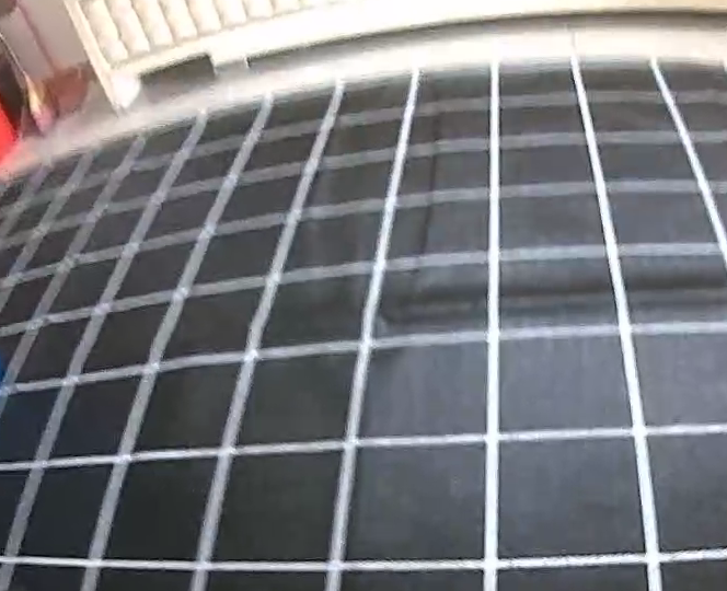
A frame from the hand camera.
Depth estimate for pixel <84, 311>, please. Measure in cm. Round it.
36
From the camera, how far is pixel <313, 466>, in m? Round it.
0.24
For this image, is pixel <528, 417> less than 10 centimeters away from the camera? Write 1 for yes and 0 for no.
0
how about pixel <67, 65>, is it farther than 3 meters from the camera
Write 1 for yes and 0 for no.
0
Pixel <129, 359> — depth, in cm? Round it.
32
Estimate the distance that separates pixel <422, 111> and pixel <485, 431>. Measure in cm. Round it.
24
